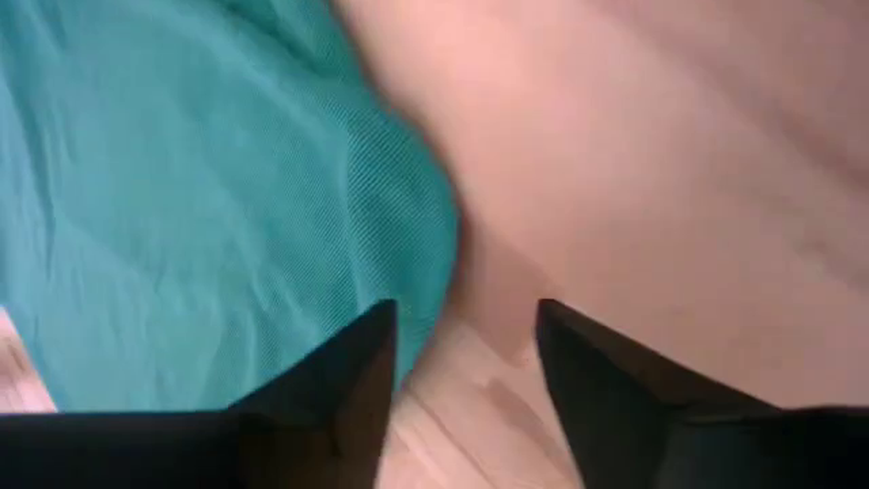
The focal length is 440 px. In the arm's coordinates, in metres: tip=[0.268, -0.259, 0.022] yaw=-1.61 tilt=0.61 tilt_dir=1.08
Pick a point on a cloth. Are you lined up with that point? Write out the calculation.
Cloth: pixel (227, 208)
Where the gripper would land if lowered straight down: (520, 297)
Error right in the image: about -0.143 m
Error up in the image: about 0.025 m
Image right, in the arm's axes = (cos(yaw), sin(yaw)) = (cos(-1.61), sin(-1.61)) = (-0.039, -0.999)
Image up, in the arm's axes = (-sin(yaw), cos(yaw)) = (0.999, -0.039)
Move = error right * image right + error up * image up = -0.143 * (-0.039, -0.999) + 0.025 * (0.999, -0.039) = (0.031, 0.142) m
New position = tip + move = (0.268, -0.259) + (0.031, 0.142) = (0.299, -0.117) m
Length of the move = sqrt(0.031^2 + 0.142^2) = 0.145 m
Lined up (within 0.02 m)? 0.145 >= 0.02, so no
